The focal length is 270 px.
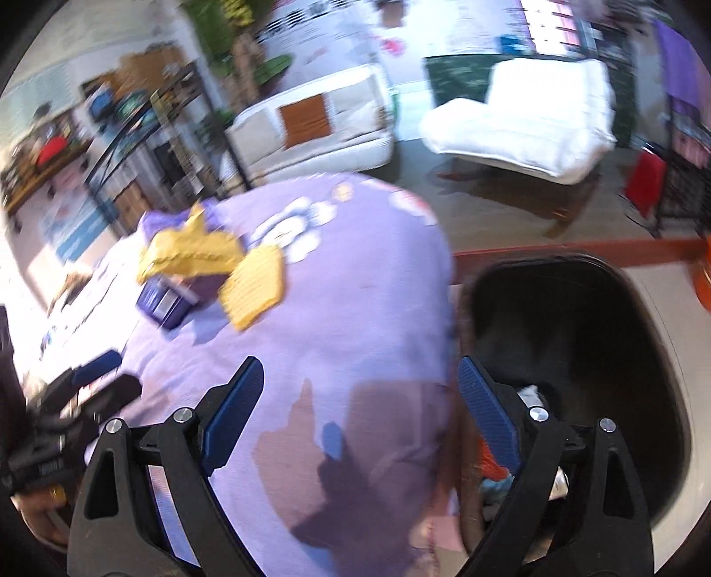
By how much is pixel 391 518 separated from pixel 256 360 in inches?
4.67

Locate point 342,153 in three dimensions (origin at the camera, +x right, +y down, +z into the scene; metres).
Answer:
(-0.088, -0.653, 1.227)

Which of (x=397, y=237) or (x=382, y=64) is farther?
(x=382, y=64)

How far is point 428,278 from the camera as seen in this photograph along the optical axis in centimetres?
23.8

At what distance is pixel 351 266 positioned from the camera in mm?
256

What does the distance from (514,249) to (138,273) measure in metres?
1.045

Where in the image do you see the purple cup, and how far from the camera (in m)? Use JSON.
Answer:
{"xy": [167, 304], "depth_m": 0.266}

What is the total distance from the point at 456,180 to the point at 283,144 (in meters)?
1.234

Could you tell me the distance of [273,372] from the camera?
0.188m

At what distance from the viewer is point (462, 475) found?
0.134m

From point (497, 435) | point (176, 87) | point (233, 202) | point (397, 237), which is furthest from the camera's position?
point (176, 87)

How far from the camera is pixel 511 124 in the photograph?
938 millimetres

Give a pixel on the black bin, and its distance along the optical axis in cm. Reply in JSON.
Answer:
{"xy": [578, 333], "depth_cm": 26.8}

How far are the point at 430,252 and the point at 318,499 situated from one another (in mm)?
236

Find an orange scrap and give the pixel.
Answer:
[491, 462]

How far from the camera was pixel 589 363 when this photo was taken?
0.822 feet

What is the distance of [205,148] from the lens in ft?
6.430

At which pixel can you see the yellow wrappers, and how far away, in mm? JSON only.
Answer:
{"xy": [191, 253], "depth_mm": 255}

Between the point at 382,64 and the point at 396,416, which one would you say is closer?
the point at 396,416

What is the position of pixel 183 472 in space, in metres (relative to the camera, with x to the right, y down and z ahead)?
(-0.042, 0.044, 0.044)

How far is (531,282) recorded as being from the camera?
10.23 inches
